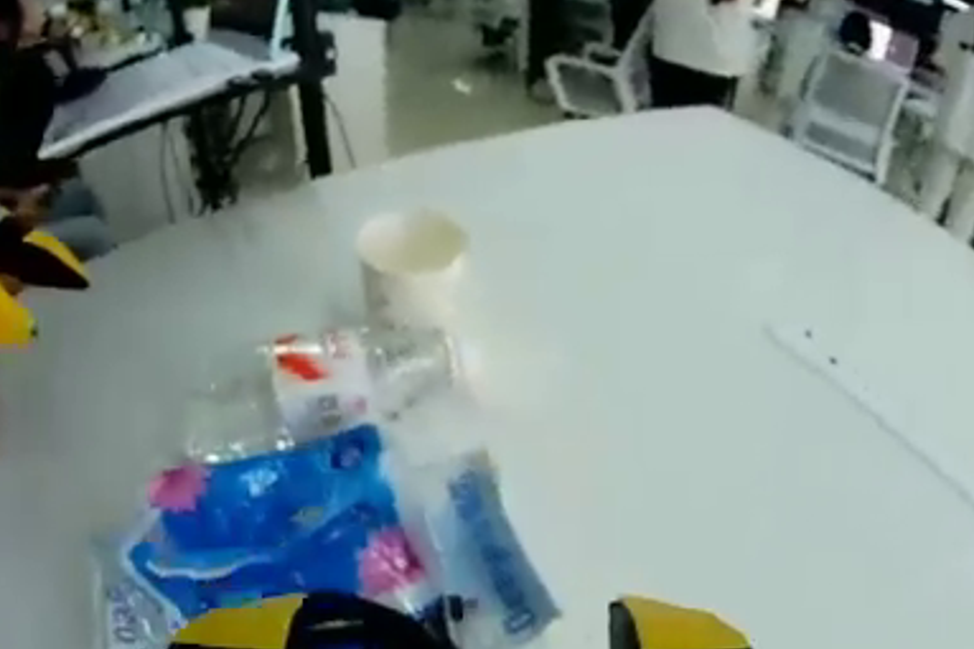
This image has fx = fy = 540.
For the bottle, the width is 5.3 centimeters.
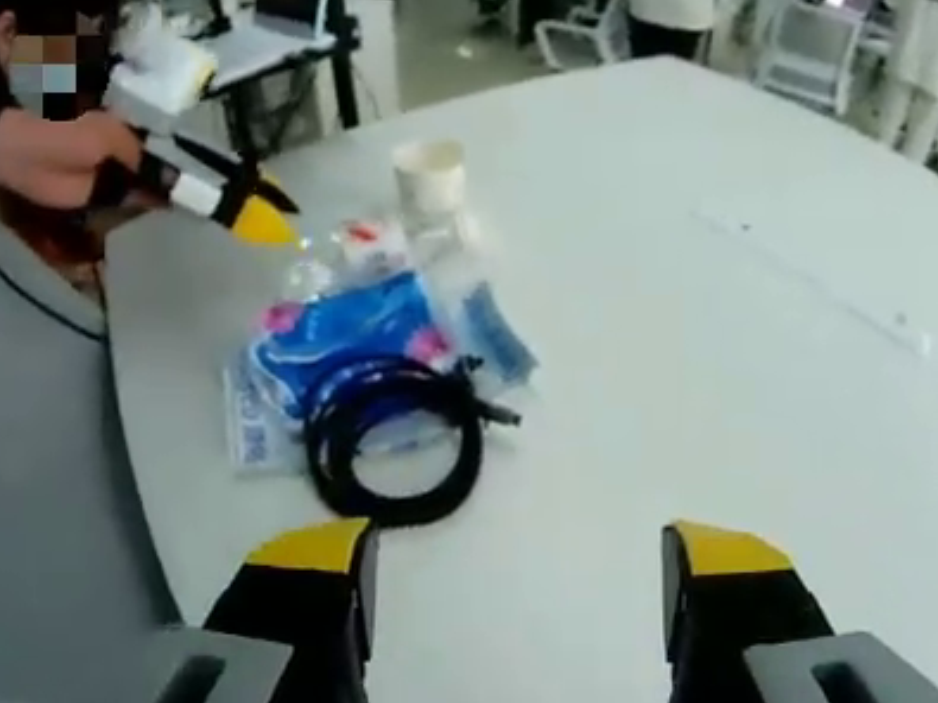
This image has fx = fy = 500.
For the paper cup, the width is 5.7 centimeters.
